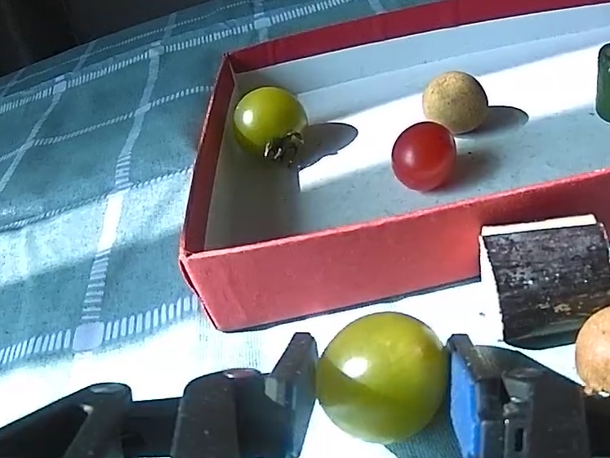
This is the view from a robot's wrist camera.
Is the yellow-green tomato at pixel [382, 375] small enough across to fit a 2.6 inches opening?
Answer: yes
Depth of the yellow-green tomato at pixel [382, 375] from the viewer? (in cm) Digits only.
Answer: 13
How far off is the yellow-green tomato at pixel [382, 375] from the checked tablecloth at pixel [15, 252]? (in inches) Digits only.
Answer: 9
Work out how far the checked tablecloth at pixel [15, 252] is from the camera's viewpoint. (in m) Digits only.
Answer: 0.27
